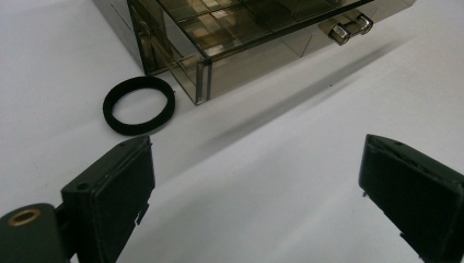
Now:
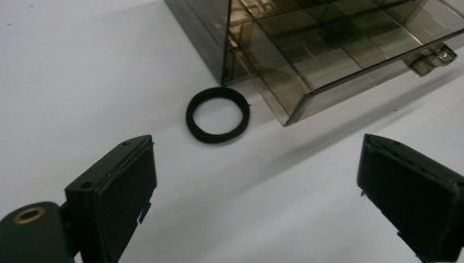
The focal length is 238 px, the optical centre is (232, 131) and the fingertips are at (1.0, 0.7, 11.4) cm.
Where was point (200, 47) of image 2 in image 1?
[123, 39]
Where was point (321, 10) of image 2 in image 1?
out of view
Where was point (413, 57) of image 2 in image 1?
[330, 25]
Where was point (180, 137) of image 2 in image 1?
[97, 132]
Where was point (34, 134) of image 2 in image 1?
out of view
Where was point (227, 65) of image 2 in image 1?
[146, 53]
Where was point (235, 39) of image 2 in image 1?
[147, 23]
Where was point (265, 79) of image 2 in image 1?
[179, 62]
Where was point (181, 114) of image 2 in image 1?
[100, 108]
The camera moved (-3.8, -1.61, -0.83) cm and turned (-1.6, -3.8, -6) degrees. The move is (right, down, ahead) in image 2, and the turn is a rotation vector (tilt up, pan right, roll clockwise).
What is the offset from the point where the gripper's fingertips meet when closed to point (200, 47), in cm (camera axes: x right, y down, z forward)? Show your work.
Same point in image 1: (123, 39)
Lens distortion: small
Without the rotation = (123, 39) rotated by (1.6, 3.8, 6) degrees = (151, 24)
Shift in x = 151 - 200 = -49 px
Pixels from centre = 151 - 232 = -81 px
Depth = (focal length * move right - pixels from centre * move ahead) / shift = (238 * (-3.8) - (-81) * (-0.83)) / (-49) = (-904.4 - 67.23) / (-49) = -971.63 / (-49) = 19.8 cm
Right of the camera = (x - centre x) * depth / focal length = (200 - 232) * 19.8 / 238 = -2.7 cm
Down from the camera = (y - centre y) * depth / focal length = (47 - 131) * 19.8 / 238 = -7.0 cm
From the fingertips = (right, down, depth) - fingertips = (-2.7, -7.0, 19.8) - (1.0, 0.7, 11.4) = (-3.7, -7.7, 8.4) cm
Would closing now pinch that exact spot? no
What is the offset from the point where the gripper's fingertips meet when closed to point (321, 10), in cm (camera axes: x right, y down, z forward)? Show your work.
Same point in image 1: out of view, so can't triangulate
Depth: about 17.6 cm
Right of the camera = (x - centre x) * depth / focal length = (321 - 232) * 17.6 / 238 = 6.6 cm
Down from the camera = (y - centre y) * depth / focal length = (10 - 131) * 17.6 / 238 = -8.9 cm
From the fingertips = (right, down, depth) - fingertips = (6.6, -8.9, 17.6) - (1.0, 0.7, 11.4) = (5.6, -9.6, 6.2) cm
Would closing now pinch that exact spot? no
